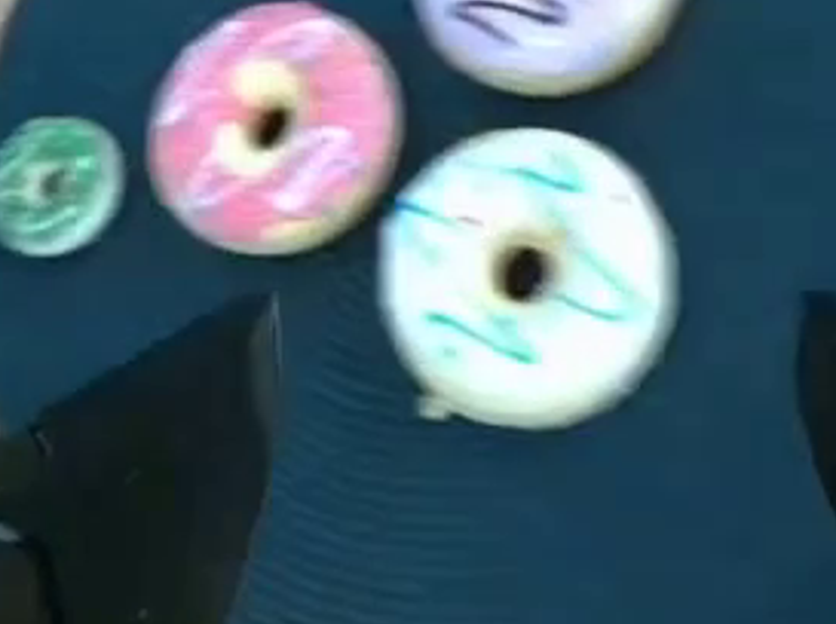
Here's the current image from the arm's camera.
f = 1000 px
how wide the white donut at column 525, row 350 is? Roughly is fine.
3 in
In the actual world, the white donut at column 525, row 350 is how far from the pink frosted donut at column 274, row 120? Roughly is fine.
5 in
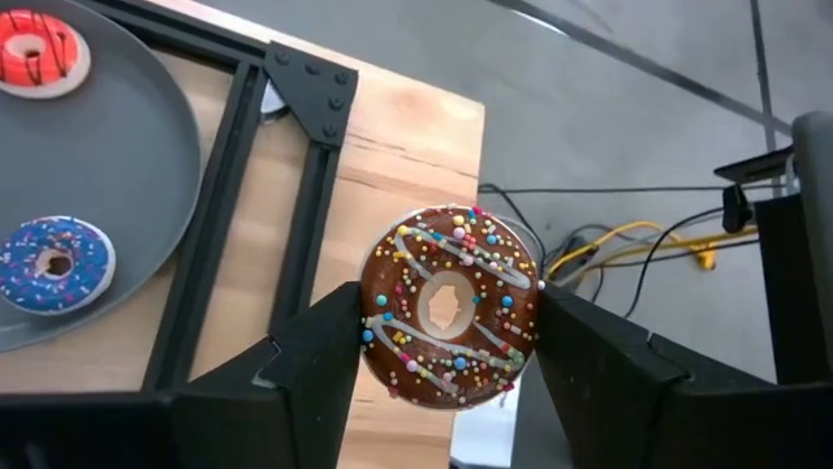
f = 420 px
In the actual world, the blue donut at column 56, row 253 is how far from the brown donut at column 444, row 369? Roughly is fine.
9 in
